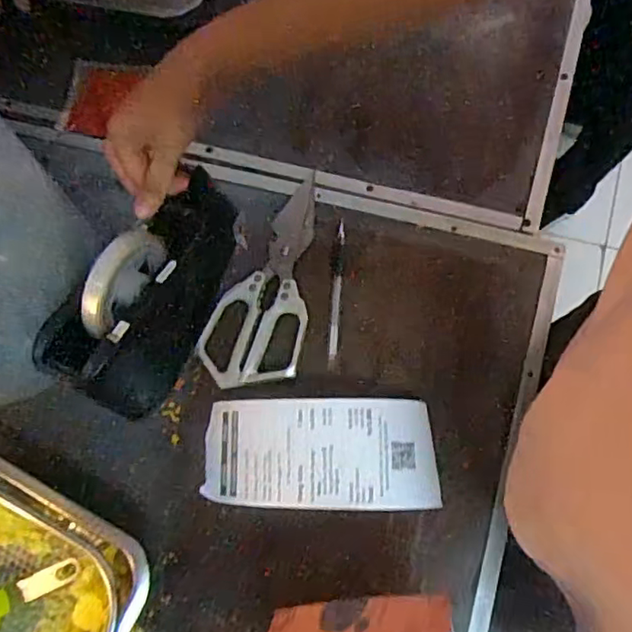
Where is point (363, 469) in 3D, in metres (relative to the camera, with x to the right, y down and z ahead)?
(0.035, 0.113, 0.432)

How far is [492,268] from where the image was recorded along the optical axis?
0.503 m

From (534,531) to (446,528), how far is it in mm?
104

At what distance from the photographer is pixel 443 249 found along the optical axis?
512mm

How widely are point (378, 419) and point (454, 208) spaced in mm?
209

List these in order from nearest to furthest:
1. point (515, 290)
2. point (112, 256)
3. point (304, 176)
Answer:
point (112, 256)
point (515, 290)
point (304, 176)

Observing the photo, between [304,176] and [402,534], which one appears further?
[304,176]

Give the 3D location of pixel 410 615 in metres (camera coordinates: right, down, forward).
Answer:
(0.054, 0.171, 0.335)

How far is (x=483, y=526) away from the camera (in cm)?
45.1

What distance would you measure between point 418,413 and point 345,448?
0.063 m

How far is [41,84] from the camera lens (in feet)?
1.980

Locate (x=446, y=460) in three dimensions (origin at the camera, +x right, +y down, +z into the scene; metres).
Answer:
(0.104, 0.115, 0.468)

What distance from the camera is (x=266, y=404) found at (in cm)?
45.7

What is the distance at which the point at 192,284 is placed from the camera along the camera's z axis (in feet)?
1.657

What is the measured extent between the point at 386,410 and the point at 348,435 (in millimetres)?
35

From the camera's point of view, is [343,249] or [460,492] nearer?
[460,492]

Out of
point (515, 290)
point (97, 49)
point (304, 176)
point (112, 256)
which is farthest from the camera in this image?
point (97, 49)

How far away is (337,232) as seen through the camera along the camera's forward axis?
52.2 centimetres

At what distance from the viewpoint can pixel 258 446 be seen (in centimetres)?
45.7

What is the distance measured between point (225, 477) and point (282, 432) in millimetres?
62

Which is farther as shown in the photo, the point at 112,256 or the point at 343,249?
the point at 343,249

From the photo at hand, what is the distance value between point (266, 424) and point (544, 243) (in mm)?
280

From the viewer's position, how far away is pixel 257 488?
0.449 metres
